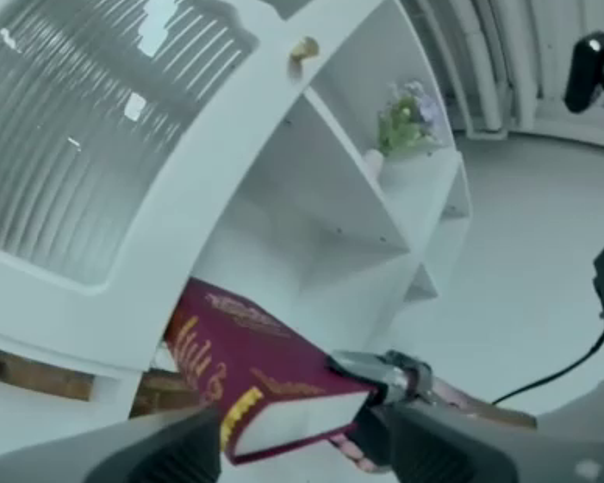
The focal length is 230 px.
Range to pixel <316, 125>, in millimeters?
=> 289 millimeters
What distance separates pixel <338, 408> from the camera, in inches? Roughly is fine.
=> 6 inches
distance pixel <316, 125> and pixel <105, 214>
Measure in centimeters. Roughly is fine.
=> 25 centimeters
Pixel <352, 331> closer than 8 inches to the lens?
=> No
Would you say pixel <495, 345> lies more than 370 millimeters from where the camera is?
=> Yes
